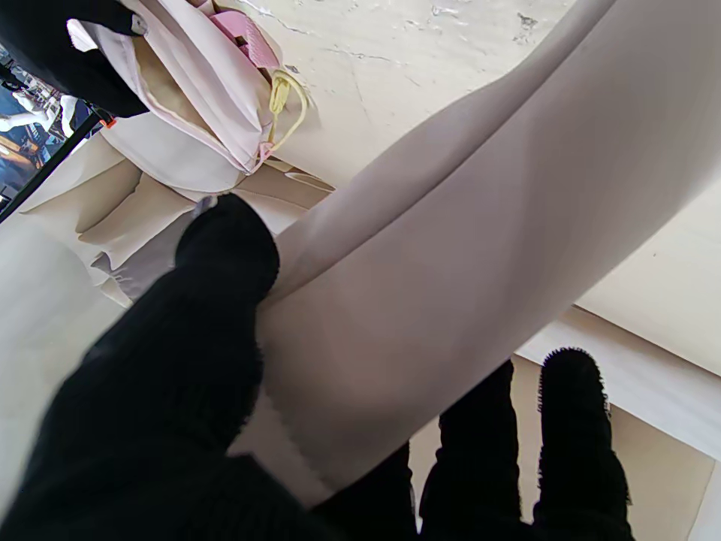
The spot at pixel x=263, y=130 and the spot at pixel x=16, y=114: which is further from the camera? The spot at pixel x=16, y=114.
Which is the far one, the spot at pixel x=266, y=74 or the spot at pixel x=7, y=266? The spot at pixel x=7, y=266.
What's the depth to the spot at pixel x=1, y=128, in inches? 110.0 inches.
Say whether the spot at pixel x=707, y=232 sits closer to the lens than the spot at pixel x=229, y=35 does. Yes or no? Yes.
Kindly provide the distance between the spot at pixel x=263, y=130 and the spot at pixel x=16, y=114. [inches] 127.8 inches.
